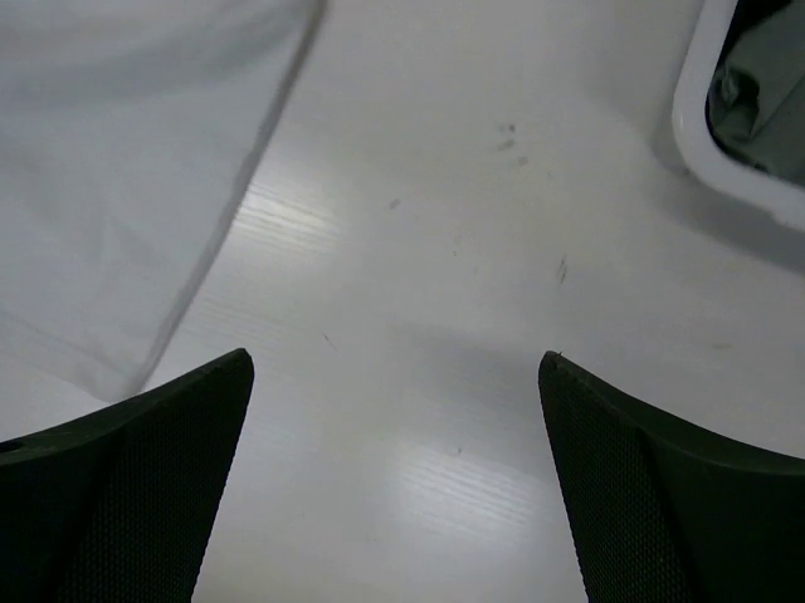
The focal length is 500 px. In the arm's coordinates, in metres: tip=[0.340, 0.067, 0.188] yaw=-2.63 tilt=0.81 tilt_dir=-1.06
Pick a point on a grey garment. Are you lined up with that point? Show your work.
Grey garment: pixel (759, 84)
Going straight down, the gripper lands at: (404, 311)
Gap right in the image ≈ 0.165 m
Gap up in the image ≈ 0.115 m
Image right, in the arm's axes = (cos(yaw), sin(yaw)) = (cos(-2.63), sin(-2.63)) = (-0.872, -0.490)
Image up, in the arm's axes = (-sin(yaw), cos(yaw)) = (0.490, -0.872)
Move = gap right × image right + gap up × image up = 0.165 × (-0.872, -0.490) + 0.115 × (0.490, -0.872) = (-0.088, -0.181) m
Goal = tip + move = (0.340, 0.067) + (-0.088, -0.181) = (0.252, -0.114) m
Distance to move = √((-0.088)² + (-0.181)²) = 0.201 m
Lined up (within 0.02 m)? 0.201 ≥ 0.02, so no
